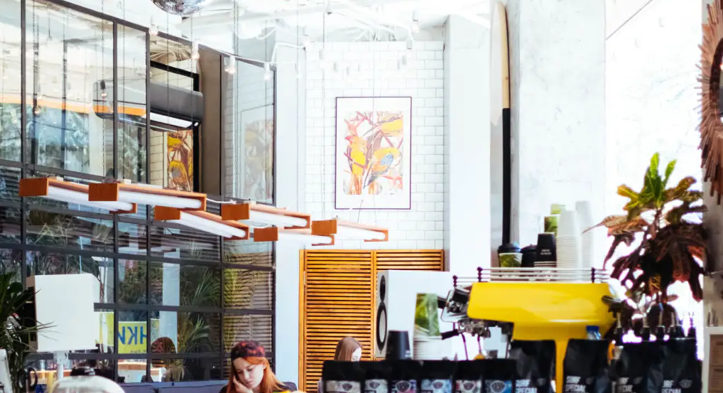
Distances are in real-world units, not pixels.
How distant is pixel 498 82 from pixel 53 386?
18.4 feet

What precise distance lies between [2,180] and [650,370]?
8.00 metres

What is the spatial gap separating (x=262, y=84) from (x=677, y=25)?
477 cm

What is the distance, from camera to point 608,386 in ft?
13.2

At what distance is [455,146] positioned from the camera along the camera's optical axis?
598 inches

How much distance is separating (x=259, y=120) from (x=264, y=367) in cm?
866

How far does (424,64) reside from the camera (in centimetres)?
1553

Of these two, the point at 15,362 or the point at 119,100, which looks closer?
the point at 15,362

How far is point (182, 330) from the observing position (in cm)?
1404

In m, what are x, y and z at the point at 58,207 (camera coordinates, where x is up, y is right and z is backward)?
(-0.09, -2.65, -11.77)

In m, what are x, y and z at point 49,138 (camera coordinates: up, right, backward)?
(0.51, -2.72, -11.69)

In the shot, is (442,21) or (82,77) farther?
(442,21)

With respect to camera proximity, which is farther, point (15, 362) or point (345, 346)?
point (345, 346)

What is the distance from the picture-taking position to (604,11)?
935 cm

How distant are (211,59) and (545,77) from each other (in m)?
6.47

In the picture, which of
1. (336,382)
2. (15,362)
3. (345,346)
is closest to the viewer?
(336,382)

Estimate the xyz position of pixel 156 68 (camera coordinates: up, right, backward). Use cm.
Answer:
(131, -211, -1384)

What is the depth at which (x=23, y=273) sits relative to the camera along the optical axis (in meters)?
11.4

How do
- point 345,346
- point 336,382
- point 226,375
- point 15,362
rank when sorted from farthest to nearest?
point 226,375, point 345,346, point 15,362, point 336,382

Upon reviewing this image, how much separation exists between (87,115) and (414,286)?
233 inches

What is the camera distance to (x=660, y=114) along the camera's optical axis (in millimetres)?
12605

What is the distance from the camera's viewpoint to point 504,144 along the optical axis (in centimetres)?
963

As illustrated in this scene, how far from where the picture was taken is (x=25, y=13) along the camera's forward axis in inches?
451
